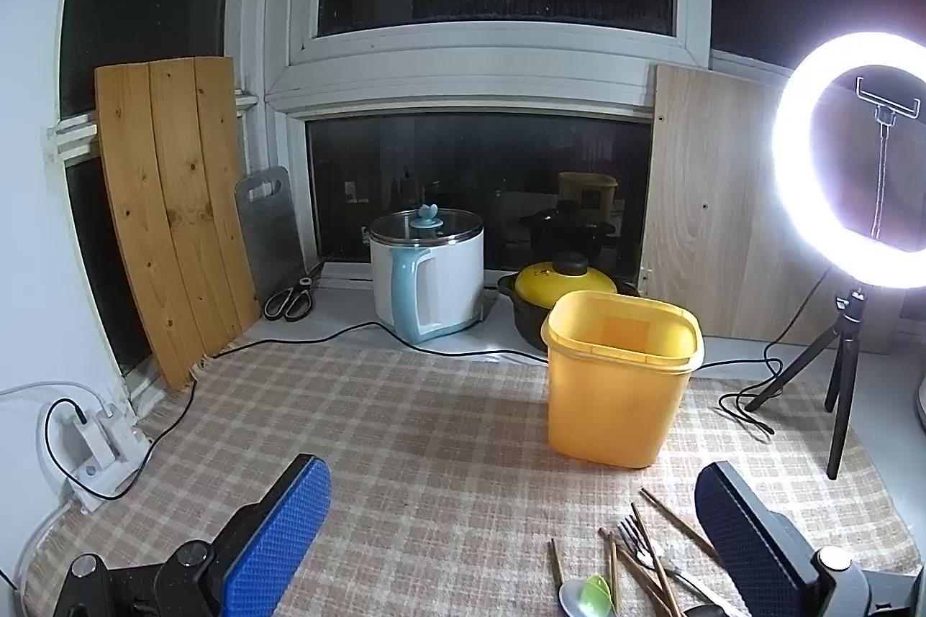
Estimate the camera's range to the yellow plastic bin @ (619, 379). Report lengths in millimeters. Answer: 376 mm or so.
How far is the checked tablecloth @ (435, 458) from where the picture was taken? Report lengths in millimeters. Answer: 465 mm from the camera.
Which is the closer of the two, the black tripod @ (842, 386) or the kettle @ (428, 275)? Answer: The black tripod, I think.
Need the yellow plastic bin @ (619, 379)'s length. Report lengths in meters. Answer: About 0.179 m, I think.
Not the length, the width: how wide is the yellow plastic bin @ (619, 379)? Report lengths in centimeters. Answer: Around 12.6 cm, I'd say.
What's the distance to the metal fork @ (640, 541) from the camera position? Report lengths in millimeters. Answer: That's 358 mm.
